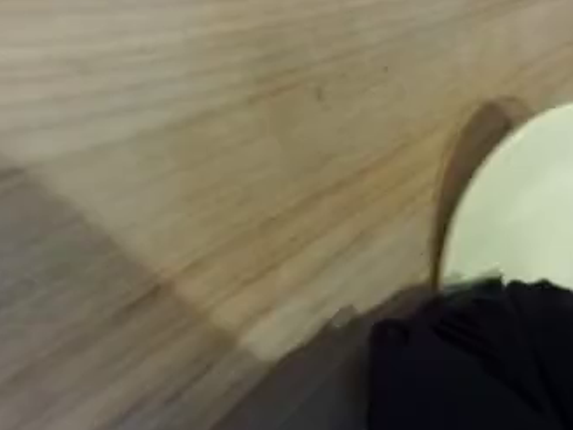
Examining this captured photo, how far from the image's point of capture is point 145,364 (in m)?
0.12

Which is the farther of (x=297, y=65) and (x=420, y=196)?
(x=420, y=196)

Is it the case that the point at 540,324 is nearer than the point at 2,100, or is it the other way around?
the point at 2,100

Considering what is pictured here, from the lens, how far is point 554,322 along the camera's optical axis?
0.16 meters

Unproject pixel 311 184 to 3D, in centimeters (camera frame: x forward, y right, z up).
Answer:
(15.1, 0.6, 0.7)

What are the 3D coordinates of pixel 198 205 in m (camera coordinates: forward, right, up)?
(0.127, -0.017, 0.002)

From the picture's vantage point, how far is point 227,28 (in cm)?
13.1

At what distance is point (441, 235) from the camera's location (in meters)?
0.18

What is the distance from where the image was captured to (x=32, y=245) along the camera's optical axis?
0.343 feet

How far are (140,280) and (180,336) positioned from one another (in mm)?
15

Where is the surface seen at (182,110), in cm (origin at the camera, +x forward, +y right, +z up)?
(12.4, -1.9, 1.9)

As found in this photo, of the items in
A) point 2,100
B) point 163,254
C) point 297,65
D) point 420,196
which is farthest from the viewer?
point 420,196

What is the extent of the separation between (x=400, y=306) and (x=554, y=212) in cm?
6.1

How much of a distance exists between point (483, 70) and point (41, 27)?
147 millimetres

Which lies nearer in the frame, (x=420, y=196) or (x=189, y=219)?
(x=189, y=219)

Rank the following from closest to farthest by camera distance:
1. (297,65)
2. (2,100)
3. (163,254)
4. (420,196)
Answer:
(2,100)
(163,254)
(297,65)
(420,196)

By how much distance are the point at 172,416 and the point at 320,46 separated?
0.290 ft

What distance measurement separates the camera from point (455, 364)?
14.6 centimetres

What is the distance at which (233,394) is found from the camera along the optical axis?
0.14 meters

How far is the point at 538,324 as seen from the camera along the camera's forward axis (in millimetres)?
161

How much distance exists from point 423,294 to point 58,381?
0.341 feet

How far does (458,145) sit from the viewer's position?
0.19 meters

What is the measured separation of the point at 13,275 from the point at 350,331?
8.6cm
